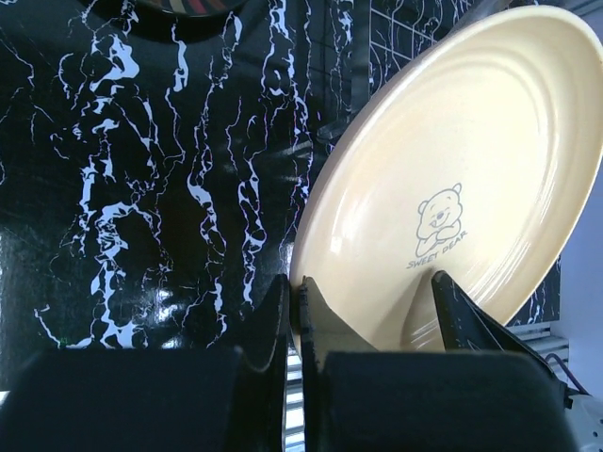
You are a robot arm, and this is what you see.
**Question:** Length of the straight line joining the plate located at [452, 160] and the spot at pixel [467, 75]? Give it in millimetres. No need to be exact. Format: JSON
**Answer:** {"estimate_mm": 40}

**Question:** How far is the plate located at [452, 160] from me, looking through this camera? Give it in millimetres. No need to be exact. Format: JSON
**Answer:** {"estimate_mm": 170}

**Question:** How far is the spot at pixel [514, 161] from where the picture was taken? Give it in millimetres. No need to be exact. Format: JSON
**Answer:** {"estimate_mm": 193}

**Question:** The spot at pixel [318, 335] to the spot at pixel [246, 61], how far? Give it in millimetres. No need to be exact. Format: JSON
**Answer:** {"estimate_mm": 386}

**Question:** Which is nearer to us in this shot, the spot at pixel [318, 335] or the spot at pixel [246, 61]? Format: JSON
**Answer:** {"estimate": "spot at pixel [318, 335]"}

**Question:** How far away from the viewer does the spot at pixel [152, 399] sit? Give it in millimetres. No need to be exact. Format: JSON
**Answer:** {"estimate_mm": 34}

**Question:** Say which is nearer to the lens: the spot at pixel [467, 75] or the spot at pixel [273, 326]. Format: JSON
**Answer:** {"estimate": "spot at pixel [273, 326]"}

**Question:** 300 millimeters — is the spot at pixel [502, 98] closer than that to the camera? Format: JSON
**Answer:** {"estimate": true}

